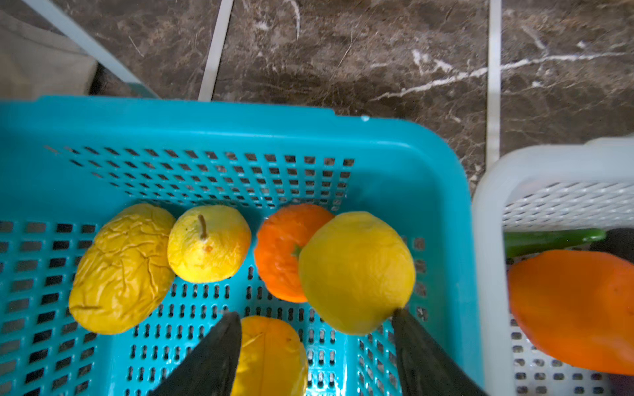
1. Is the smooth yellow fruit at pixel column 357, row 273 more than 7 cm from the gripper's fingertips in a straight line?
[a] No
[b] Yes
[a] No
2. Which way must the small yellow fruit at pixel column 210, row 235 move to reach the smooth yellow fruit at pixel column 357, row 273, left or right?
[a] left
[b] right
[b] right
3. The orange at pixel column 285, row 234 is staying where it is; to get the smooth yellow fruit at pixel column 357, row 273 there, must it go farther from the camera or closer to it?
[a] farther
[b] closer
[a] farther
